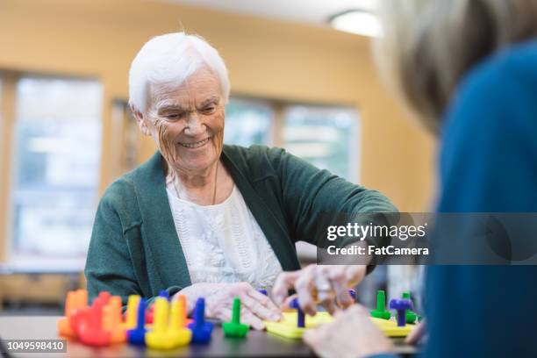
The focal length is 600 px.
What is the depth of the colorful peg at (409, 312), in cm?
106.6
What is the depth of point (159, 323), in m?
0.804
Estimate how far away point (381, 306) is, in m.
1.120
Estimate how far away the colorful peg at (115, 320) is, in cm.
84.4
